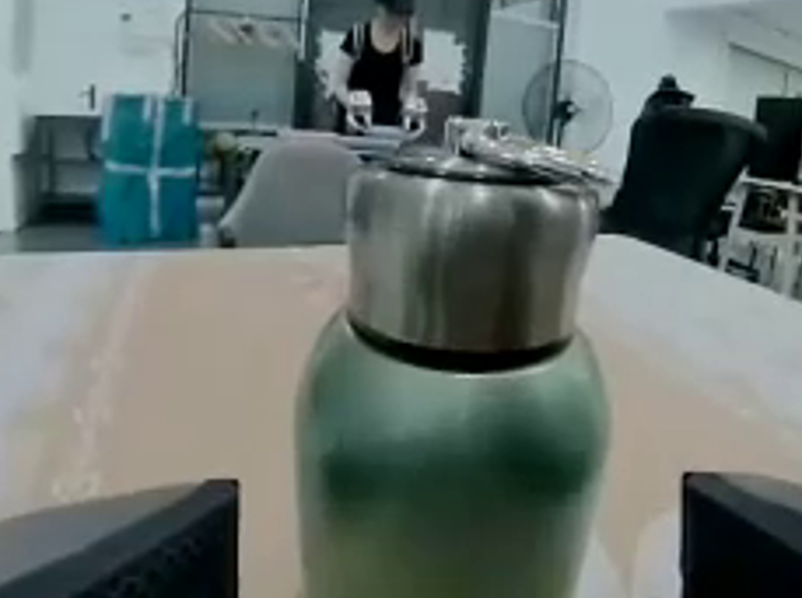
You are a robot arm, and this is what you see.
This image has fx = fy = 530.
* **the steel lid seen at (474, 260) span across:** 44 mm
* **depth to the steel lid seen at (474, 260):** 90 mm
